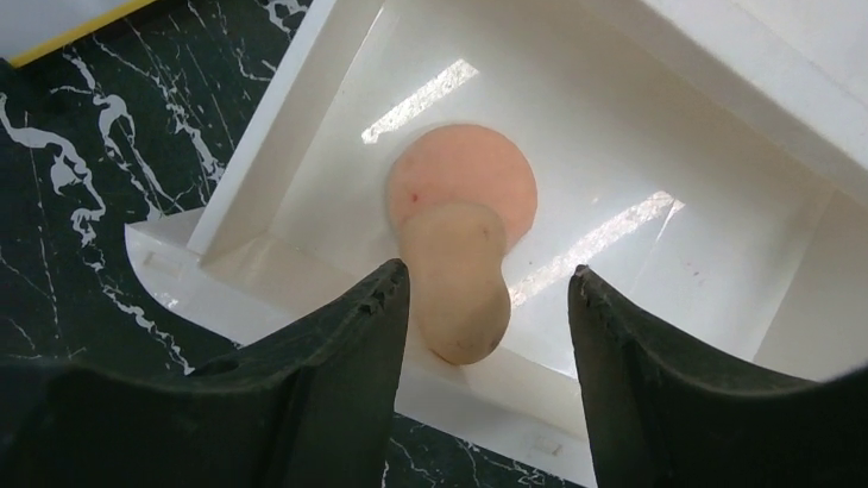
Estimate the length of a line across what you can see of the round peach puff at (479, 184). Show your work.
Physical size ≈ 5.9 cm
Edges: (392, 167), (537, 196)
Size in pixels = √((537 - 392)² + (196 - 167)²) = 148 px
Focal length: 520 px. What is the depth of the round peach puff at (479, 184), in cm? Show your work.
Depth = focal length × physical size / size in pixels = 520 × 5.9 / 148 = 20.7 cm
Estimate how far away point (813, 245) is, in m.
0.247
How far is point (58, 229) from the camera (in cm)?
31.7
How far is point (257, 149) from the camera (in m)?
0.138
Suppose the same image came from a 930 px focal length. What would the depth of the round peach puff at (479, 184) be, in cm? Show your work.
Depth = focal length × physical size / size in pixels = 930 × 5.9 / 148 = 37.1 cm
